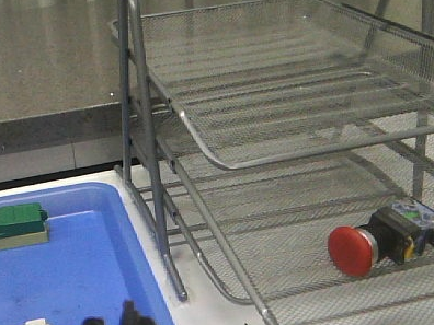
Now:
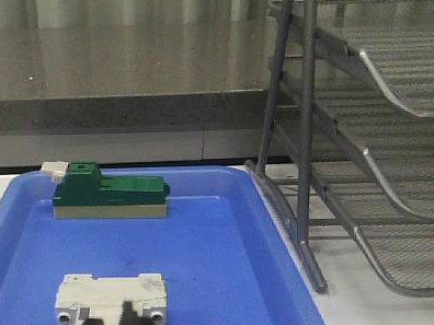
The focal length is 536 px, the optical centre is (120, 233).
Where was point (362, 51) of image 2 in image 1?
[182, 112]
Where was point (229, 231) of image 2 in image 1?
[105, 248]
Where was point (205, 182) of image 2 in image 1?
[79, 199]
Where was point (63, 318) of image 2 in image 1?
out of view
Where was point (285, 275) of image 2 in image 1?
[150, 297]
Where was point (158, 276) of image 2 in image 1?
[42, 321]
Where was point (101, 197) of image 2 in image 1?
out of view
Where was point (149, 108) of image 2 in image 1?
[17, 131]
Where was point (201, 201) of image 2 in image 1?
[77, 218]
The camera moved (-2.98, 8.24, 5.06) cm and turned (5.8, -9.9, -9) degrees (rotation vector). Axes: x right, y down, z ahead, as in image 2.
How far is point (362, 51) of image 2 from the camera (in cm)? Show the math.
Match in image 1: (182, 112)
Lens distortion: small
Without the rotation = (182, 112) rotated by (-5.8, 9.9, 9) degrees = (291, 183)
Disparity in y = 183 - 51 = 132 px
Pixels from centre = 183 - 233 = -50 px
Depth = (focal length * move down - pixels from centre * move ahead) / disparity = (536 * 8.24 - (-50) * 5.06) / 132 = (4416.64 - (-253)) / 132 = 4669.64 / 132 = 35.4 cm
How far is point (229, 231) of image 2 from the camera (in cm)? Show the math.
Match in image 1: (105, 248)
Lens distortion: small
Without the rotation = (105, 248) rotated by (-5.8, 9.9, 9) degrees = (192, 308)
Disparity in y = 308 - 231 = 77 px
Pixels from centre = 308 - 233 = 75 px
Depth = (focal length * move down - pixels from centre * move ahead) / disparity = (536 * 8.24 - 75 * 5.06) / 77 = (4416.64 - 379.5) / 77 = 4037.14 / 77 = 52.4 cm
